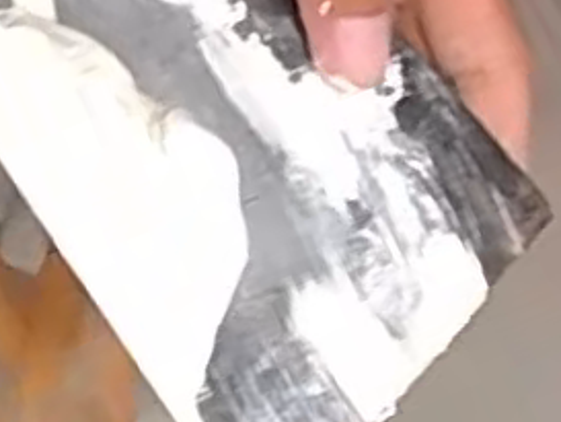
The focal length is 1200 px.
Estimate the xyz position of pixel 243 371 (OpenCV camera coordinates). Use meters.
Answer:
(-0.007, 0.030, 0.229)

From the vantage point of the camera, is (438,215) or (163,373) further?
(438,215)

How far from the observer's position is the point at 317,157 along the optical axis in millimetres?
249

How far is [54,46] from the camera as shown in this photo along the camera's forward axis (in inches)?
8.99

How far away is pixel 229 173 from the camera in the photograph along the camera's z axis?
0.23 metres

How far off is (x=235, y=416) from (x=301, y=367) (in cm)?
1.6

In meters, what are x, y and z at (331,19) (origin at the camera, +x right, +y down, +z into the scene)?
(0.011, -0.039, 0.246)

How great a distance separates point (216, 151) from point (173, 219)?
0.01 metres

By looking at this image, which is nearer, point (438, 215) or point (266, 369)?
point (266, 369)

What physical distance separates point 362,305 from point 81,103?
0.07 meters

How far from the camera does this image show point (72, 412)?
26.44 inches

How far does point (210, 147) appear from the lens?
22.5cm

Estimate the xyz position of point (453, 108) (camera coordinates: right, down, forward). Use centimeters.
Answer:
(3.7, -2.2, 26.4)

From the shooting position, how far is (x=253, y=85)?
0.820 feet

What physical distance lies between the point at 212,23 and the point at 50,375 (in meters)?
0.46

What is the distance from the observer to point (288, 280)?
0.780 feet

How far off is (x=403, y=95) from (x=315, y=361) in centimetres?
6.3

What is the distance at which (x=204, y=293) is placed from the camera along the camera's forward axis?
225 millimetres

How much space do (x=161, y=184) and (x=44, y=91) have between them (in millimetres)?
29

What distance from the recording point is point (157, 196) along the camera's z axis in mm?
225
